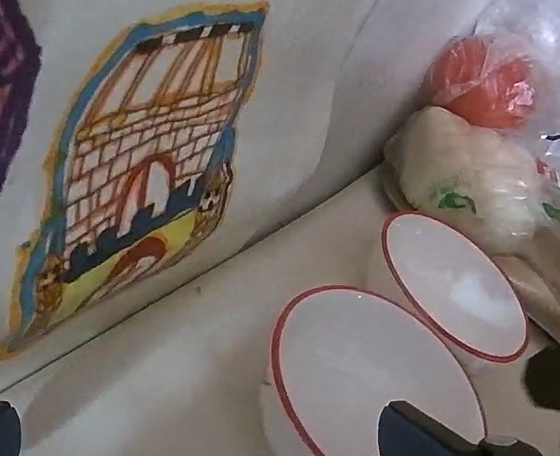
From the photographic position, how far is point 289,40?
0.560ft

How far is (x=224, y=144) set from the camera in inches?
6.89

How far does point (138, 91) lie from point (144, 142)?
1.8 centimetres

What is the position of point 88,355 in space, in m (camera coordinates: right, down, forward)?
(-0.063, 0.042, 0.184)

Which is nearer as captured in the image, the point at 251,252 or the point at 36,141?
the point at 36,141

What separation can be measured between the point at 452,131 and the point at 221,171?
202 millimetres

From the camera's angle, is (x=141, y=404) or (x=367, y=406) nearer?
(x=141, y=404)

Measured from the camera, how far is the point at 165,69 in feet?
0.420

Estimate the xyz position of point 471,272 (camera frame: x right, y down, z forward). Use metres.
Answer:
(0.099, 0.022, 0.293)

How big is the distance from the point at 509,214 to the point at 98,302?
0.241 m

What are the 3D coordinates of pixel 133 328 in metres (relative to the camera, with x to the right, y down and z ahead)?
(-0.051, 0.035, 0.202)

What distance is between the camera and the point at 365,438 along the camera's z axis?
0.717 feet

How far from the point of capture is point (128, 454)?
0.546 feet

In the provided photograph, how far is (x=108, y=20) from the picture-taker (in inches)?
3.99

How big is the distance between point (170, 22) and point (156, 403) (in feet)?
0.403

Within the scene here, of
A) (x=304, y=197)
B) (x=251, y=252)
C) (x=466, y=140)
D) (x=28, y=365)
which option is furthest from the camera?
(x=466, y=140)

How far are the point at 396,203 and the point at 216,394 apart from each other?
19.7cm

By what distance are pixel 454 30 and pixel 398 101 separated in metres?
0.061

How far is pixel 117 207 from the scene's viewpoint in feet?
0.477

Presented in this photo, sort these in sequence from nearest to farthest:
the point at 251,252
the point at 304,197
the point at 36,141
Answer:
the point at 36,141 → the point at 251,252 → the point at 304,197

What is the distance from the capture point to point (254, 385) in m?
0.212

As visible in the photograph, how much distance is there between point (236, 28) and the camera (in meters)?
0.142

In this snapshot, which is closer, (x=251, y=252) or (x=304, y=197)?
(x=251, y=252)
